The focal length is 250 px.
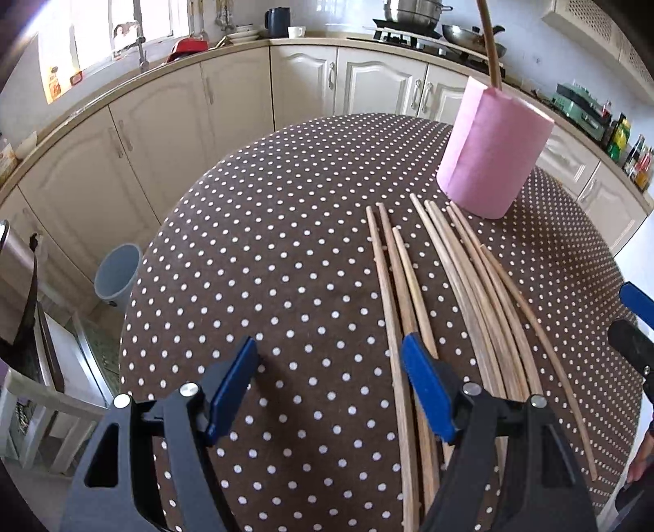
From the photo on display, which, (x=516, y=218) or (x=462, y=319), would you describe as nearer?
(x=462, y=319)

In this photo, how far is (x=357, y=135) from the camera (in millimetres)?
299

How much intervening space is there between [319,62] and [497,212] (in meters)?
1.311

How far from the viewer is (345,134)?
29.8 cm

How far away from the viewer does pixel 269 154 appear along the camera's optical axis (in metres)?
0.264

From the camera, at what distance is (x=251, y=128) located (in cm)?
132.0

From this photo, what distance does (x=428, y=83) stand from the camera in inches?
31.33

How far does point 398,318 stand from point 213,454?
145 mm

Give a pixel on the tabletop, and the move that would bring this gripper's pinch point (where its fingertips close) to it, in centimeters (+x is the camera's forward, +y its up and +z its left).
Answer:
[266, 262], offset (5.0, 4.3, 4.6)

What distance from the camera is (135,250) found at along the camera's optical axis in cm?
81.7

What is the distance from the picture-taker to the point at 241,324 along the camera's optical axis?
15.3cm

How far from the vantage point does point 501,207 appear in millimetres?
211

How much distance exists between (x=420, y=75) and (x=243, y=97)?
3.116 feet

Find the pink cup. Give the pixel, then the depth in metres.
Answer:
(495, 151), 0.167 metres

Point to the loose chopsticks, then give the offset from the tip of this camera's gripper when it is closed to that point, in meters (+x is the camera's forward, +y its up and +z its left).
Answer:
[462,285], offset (0.043, 0.026, -0.101)

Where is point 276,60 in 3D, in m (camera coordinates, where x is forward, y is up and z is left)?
(1.056, 1.233, 0.308)

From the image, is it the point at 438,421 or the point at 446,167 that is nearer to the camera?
the point at 438,421

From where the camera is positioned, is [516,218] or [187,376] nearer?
[187,376]

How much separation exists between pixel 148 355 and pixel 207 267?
80 millimetres

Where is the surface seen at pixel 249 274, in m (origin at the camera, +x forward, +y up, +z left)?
(0.174, 0.000, 0.057)
